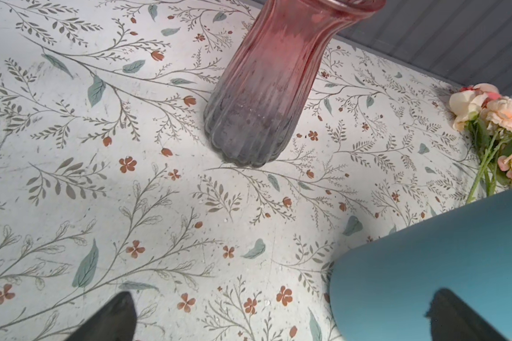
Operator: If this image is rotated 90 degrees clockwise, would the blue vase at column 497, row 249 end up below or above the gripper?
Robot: below
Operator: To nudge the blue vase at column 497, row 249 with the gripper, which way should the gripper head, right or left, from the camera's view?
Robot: right
